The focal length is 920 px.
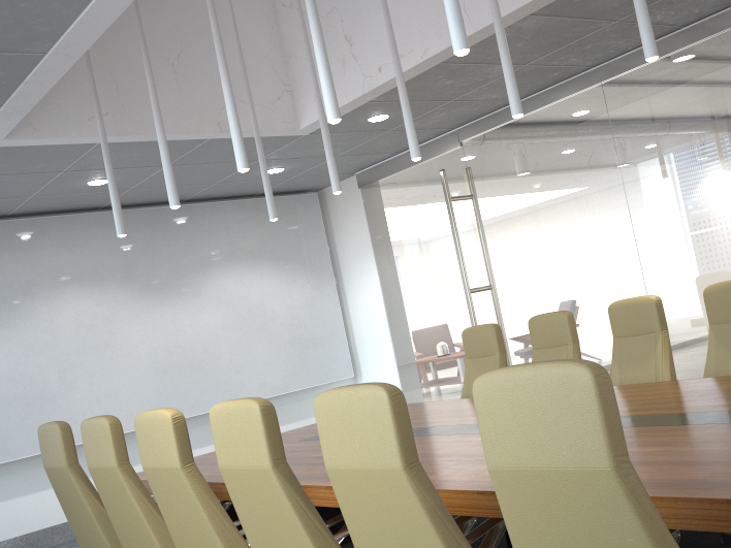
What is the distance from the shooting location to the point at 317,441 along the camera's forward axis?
20.2 ft

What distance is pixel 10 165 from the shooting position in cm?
788

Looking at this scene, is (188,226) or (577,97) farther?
(188,226)

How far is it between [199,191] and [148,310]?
4.85 feet

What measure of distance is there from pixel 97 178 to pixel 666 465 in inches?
279

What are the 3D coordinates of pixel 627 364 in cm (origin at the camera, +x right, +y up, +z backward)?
(181, -63, -623)

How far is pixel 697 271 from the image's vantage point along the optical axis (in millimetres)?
7758

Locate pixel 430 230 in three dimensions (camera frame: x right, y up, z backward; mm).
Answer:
(749, 502, -10579)

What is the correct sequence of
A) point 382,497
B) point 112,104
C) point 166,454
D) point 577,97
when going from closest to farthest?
point 382,497 < point 166,454 < point 112,104 < point 577,97

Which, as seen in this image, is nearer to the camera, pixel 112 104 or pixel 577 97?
pixel 112 104

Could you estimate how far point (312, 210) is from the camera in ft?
39.6

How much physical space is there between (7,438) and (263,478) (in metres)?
6.97

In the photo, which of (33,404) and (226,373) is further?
(226,373)

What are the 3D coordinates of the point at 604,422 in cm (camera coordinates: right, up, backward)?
(55, -34, -207)

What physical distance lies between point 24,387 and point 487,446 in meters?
8.30

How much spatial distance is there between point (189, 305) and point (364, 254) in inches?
90.7

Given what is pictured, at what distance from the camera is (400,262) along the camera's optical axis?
11.1 m

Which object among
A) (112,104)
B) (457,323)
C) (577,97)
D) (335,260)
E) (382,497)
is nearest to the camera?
(382,497)

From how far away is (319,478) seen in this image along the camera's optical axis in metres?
4.53

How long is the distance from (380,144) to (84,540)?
568 centimetres

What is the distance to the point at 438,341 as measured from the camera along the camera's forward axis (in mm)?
10718

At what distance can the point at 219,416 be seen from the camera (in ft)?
11.9

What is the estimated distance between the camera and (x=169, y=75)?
7.88 metres
